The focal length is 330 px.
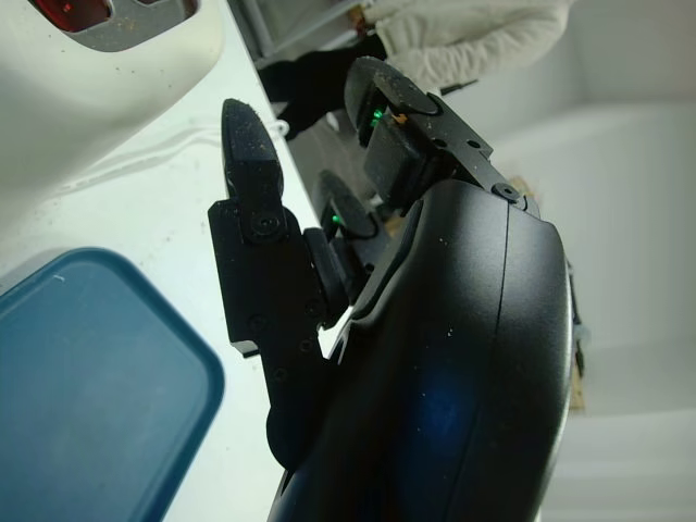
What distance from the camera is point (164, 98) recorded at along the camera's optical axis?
10.6 cm

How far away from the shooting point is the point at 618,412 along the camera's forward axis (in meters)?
3.180

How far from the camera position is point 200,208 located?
1.058ft

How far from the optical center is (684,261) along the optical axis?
2899mm

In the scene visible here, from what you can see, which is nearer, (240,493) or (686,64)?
(240,493)

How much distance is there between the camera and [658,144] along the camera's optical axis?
9.335ft

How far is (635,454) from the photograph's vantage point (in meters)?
3.116

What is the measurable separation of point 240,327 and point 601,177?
154.83 inches

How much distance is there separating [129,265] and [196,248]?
0.257ft

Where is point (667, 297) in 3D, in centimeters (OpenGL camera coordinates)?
(310.4, -39.4, -299.1)

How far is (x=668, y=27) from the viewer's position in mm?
2618

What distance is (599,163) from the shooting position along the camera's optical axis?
301.5 centimetres

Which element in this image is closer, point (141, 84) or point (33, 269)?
point (141, 84)

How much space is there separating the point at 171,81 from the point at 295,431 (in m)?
0.111

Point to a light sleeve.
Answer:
(468,33)

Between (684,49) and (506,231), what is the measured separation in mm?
4254

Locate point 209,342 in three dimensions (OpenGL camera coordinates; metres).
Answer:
(-0.114, -0.078, -0.293)

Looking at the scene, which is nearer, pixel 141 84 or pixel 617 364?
pixel 141 84
